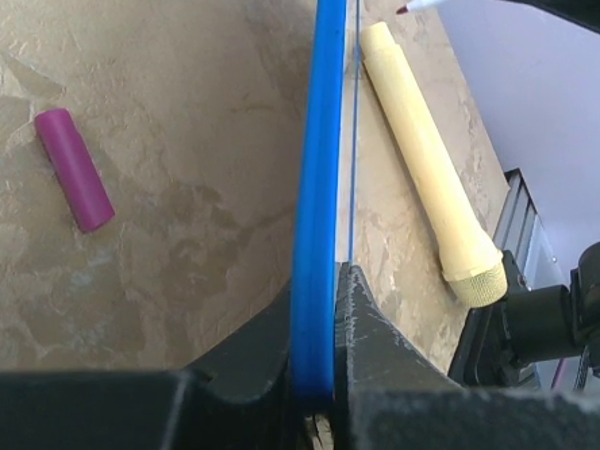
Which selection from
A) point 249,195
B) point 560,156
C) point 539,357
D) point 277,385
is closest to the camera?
point 277,385

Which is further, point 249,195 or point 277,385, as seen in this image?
point 249,195

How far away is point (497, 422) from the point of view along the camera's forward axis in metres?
0.032

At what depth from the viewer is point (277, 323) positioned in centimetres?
10.0

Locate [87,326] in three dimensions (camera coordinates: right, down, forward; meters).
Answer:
(-0.070, 0.033, 0.186)

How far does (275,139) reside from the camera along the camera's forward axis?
0.955ft

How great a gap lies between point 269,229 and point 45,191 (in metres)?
0.111

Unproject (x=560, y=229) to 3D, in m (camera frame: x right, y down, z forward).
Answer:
(0.364, 0.007, 0.704)

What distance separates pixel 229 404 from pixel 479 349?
0.411 meters

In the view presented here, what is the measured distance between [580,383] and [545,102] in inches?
13.82

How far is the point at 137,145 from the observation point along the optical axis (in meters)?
0.219

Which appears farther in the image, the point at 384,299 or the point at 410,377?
the point at 384,299

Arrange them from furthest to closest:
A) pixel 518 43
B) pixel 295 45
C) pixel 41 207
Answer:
pixel 518 43, pixel 295 45, pixel 41 207

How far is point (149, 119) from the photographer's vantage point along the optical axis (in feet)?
0.745

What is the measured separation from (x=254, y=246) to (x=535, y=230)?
54.0 centimetres

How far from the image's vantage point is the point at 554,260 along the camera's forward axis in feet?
2.367

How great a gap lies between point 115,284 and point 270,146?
0.121m

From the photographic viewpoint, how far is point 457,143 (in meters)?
0.543

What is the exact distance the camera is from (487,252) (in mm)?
395

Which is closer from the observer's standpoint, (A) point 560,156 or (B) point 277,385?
(B) point 277,385

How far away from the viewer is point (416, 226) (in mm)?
408

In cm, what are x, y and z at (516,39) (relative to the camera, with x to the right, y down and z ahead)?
(26.8, -23.0, 61.5)

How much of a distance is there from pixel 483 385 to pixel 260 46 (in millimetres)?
296
